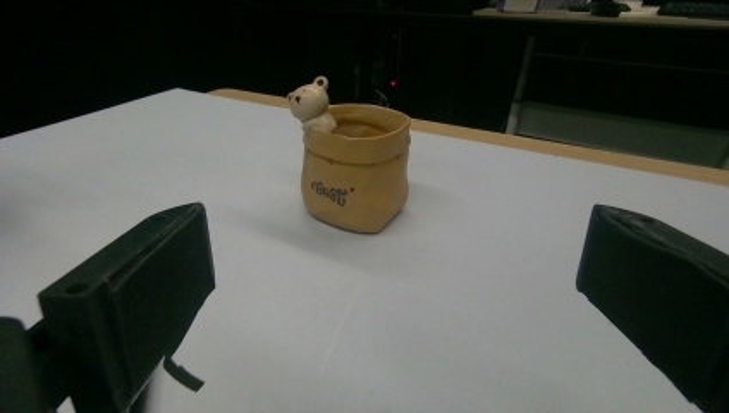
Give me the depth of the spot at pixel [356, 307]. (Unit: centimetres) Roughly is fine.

around 22 centimetres

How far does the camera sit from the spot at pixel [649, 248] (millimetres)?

around 70 millimetres

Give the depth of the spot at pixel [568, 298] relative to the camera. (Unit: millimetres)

around 224 millimetres

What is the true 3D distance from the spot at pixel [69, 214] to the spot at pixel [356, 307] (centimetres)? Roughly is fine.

around 26 centimetres

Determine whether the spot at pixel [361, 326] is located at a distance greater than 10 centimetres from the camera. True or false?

true

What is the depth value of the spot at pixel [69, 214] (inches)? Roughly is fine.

around 12 inches

